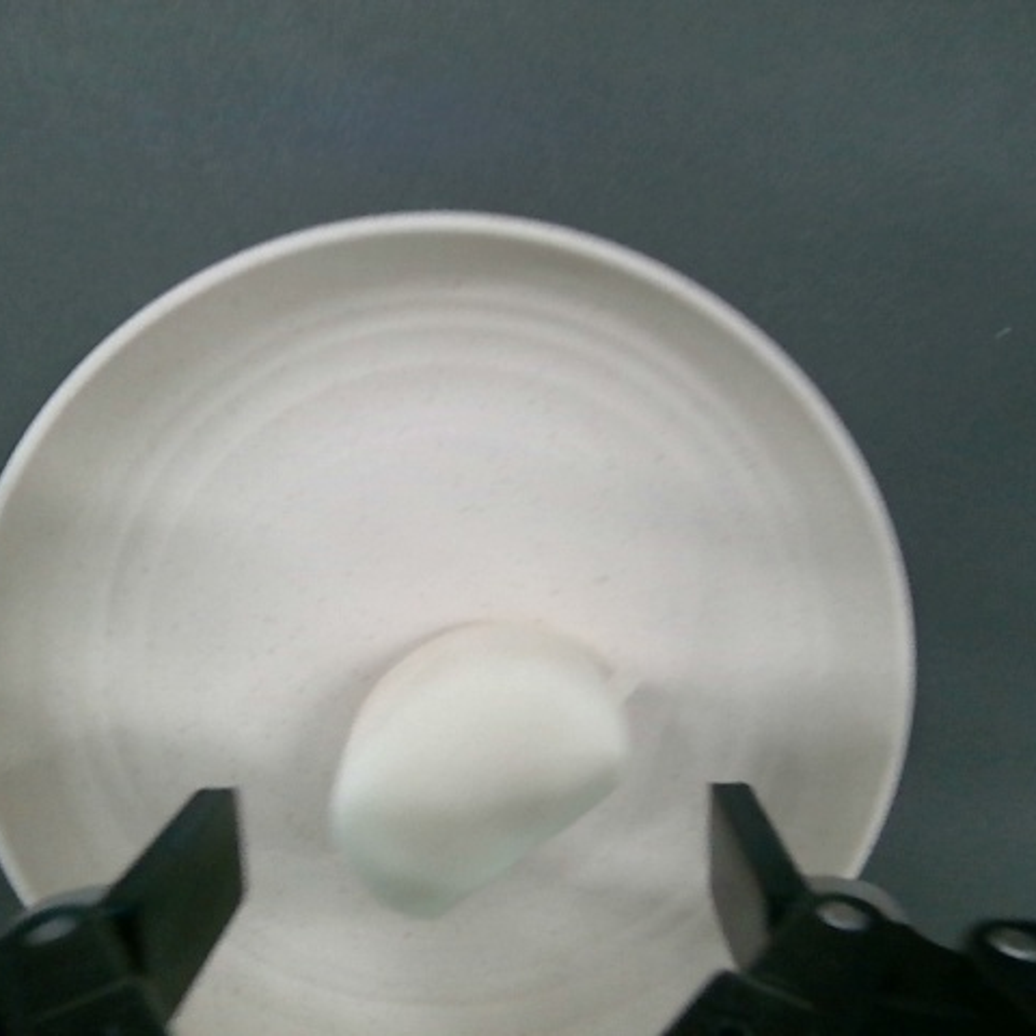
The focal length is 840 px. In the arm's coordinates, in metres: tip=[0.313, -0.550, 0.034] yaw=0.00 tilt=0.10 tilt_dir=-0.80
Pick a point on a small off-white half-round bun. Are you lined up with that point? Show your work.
Small off-white half-round bun: at (475, 760)
Going straight down, the gripper lands at: (478, 786)
Error right in the image ≈ -0.001 m
Error up in the image ≈ 0.006 m
Image right, in the arm's axes = (cos(yaw), sin(yaw)) = (cos(0.00), sin(0.00)) = (1.000, 0.000)
Image up, in the arm's axes = (-sin(yaw), cos(yaw)) = (0.000, 1.000)
Move = error right × image right + error up × image up = -0.001 × (1.000, 0.000) + 0.006 × (0.000, 1.000) = (-0.001, 0.006) m
Target = tip + move = (0.313, -0.550) + (-0.001, 0.006) = (0.312, -0.544) m
Length of the move = √((-0.001)² + 0.006²) = 0.006 m
Lined up (within 0.02 m)? 0.006 < 0.02, so yes
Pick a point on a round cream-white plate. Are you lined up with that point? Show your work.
Round cream-white plate: at (221, 540)
Going straight down, the gripper lands at: (478, 786)
Error right in the image ≈ -0.057 m
Error up in the image ≈ 0.056 m
Image right, in the arm's axes = (cos(yaw), sin(yaw)) = (cos(0.00), sin(0.00)) = (1.000, 0.000)
Image up, in the arm's axes = (-sin(yaw), cos(yaw)) = (0.000, 1.000)
Move = error right × image right + error up × image up = -0.057 × (1.000, 0.000) + 0.056 × (0.000, 1.000) = (-0.057, 0.056) m
Target = tip + move = (0.313, -0.550) + (-0.057, 0.056) = (0.256, -0.494) m
Length of the move = √((-0.057)² + 0.056²) = 0.080 m
Lined up (within 0.02 m)? 0.080 ≥ 0.02, so no
